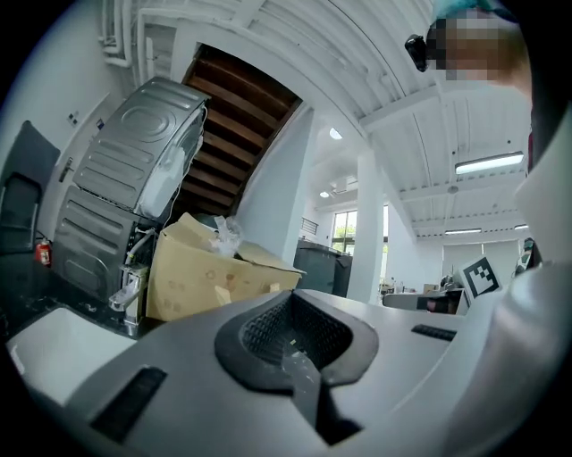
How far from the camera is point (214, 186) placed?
177.3 centimetres

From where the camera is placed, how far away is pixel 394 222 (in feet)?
14.822

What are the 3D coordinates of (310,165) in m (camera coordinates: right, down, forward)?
(0.185, -0.486, 1.009)

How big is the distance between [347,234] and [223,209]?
3.605 m

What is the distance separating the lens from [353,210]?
160.24 inches

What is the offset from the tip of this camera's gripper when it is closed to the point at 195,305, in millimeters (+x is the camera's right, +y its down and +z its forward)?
(-300, 198, 233)

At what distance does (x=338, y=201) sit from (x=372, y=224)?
10.726 feet

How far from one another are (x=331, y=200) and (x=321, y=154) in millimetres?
1607

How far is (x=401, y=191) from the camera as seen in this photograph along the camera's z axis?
7.661ft

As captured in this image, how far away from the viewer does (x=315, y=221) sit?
188.00 inches

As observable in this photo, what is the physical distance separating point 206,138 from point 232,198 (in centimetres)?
94.7

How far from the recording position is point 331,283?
1188 millimetres

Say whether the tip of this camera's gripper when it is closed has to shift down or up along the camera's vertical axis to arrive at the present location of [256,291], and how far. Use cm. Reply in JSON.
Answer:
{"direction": "down", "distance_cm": 17.8}

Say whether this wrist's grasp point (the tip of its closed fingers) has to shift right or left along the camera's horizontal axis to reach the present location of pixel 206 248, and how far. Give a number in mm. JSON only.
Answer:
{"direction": "left", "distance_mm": 276}

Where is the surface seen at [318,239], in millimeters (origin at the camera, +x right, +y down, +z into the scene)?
(1086, 454, 4593)

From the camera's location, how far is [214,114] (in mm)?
1157

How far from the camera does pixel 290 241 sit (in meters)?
0.839

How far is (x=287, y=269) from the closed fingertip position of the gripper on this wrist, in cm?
43.0

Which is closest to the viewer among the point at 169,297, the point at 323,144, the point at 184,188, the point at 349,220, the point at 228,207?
the point at 169,297

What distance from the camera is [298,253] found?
1.084 m

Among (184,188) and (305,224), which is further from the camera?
(305,224)

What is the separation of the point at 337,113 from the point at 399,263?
5.509m

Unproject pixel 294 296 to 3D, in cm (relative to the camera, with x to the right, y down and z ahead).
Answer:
(0.6, 5.4, 9.7)

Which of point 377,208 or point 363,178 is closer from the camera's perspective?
point 377,208

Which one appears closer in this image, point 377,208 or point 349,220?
point 377,208

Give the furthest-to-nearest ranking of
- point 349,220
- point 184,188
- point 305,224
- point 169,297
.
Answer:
point 305,224 → point 349,220 → point 184,188 → point 169,297

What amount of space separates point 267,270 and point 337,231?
4307 mm
